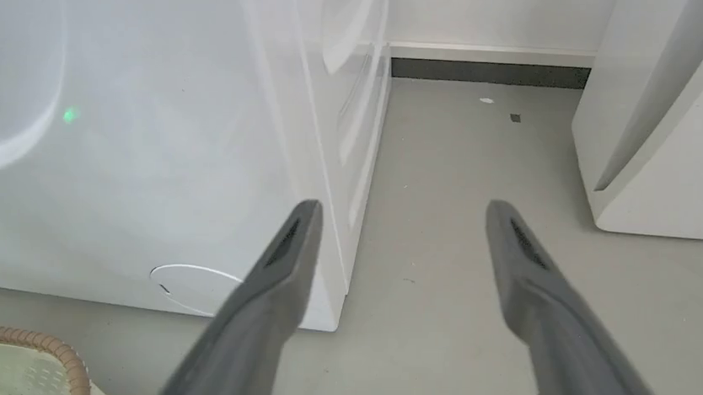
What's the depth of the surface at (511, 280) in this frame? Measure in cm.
About 8.5 cm.
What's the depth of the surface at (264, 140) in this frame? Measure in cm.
About 23.7 cm.
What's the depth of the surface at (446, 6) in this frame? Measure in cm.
About 68.0 cm.
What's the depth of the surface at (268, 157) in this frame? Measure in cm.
About 24.8 cm.
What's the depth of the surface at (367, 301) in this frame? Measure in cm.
About 49.0 cm.
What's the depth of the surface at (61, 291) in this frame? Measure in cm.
About 48.6 cm.
